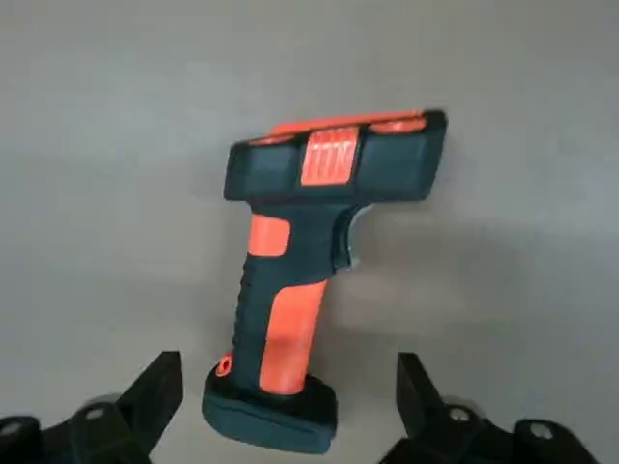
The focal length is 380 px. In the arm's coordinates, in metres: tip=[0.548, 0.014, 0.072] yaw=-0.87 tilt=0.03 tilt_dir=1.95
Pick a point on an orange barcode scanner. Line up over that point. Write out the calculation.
Orange barcode scanner: at (309, 261)
Spot straight below the gripper: (296, 334)
Error right in the image ~ 0.007 m
Error up in the image ~ 0.036 m
Image right, in the arm's axes = (cos(yaw), sin(yaw)) = (cos(-0.87), sin(-0.87)) = (0.645, -0.764)
Image up, in the arm's axes = (-sin(yaw), cos(yaw)) = (0.764, 0.645)
Move = error right * image right + error up * image up = 0.007 * (0.645, -0.764) + 0.036 * (0.764, 0.645) = (0.032, 0.018) m
Target = tip + move = (0.548, 0.014) + (0.032, 0.018) = (0.580, 0.032) m
Distance to move = sqrt(0.032**2 + 0.018**2) = 0.037 m
Lined up already (within 0.02 m)? 0.037 >= 0.02, so no
